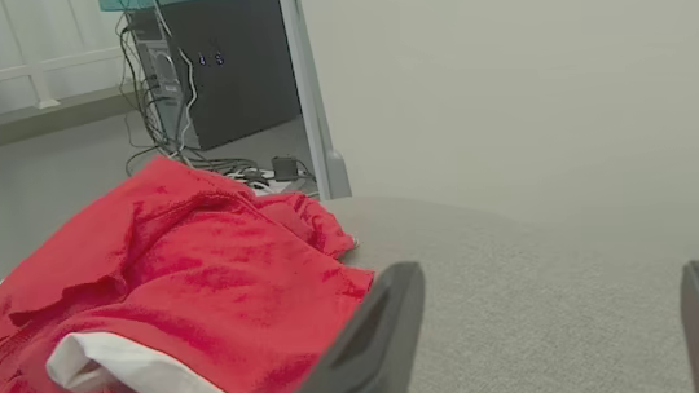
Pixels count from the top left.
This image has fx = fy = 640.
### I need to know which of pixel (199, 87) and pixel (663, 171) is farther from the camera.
pixel (199, 87)

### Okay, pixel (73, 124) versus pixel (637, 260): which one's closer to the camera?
pixel (637, 260)

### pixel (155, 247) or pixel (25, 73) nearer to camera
pixel (155, 247)

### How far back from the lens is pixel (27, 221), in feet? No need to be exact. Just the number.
8

